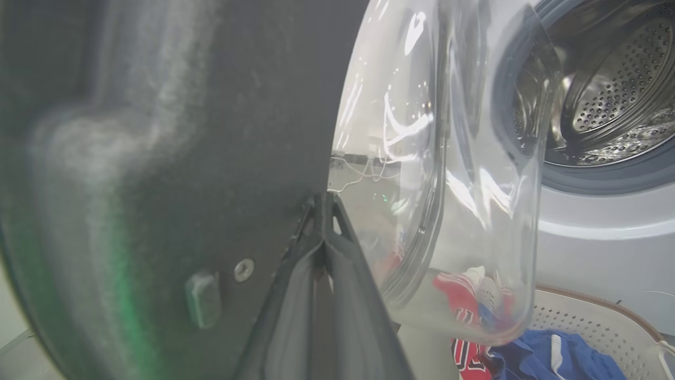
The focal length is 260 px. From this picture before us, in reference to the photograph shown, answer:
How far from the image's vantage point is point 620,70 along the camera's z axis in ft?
1.94

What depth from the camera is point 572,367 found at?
41.2 cm

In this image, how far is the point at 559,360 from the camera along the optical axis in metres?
0.42

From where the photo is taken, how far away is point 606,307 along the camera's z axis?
0.42m

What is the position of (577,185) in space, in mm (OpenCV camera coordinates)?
(416, 6, 429)

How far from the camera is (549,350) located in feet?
1.47

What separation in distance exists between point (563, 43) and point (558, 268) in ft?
1.78

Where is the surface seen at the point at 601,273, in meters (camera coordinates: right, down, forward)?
(0.502, 0.172, 0.462)

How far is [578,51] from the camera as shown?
60.9 cm

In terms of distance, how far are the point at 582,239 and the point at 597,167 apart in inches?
5.19

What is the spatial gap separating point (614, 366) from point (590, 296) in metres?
0.12

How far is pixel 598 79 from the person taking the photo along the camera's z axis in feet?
2.02

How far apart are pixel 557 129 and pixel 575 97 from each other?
9.3 cm

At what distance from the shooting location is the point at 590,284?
48.2 centimetres

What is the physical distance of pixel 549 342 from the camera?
461mm

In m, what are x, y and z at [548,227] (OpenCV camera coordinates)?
(0.398, 0.085, 0.470)
